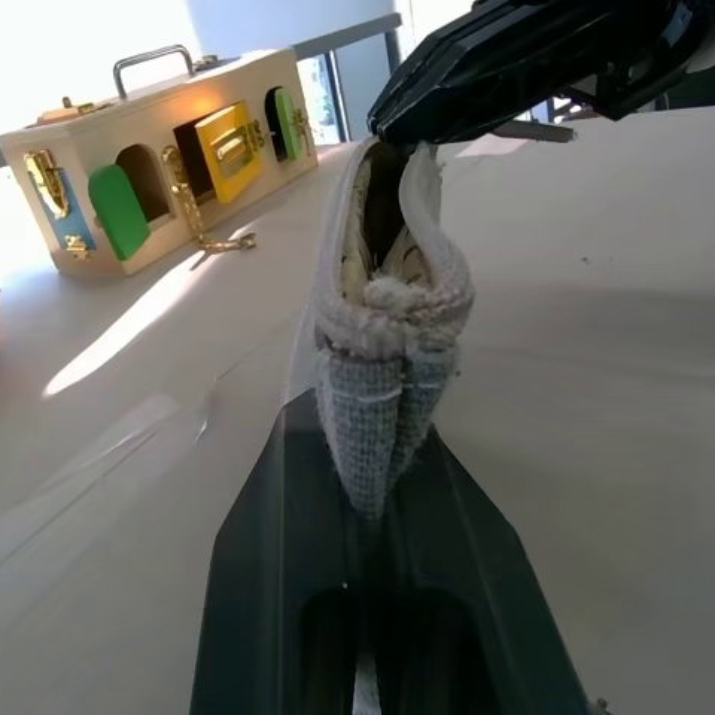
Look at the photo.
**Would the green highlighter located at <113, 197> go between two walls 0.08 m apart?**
yes

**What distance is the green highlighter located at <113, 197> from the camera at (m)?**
0.474 m

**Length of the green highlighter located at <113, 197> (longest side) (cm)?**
7.1 cm

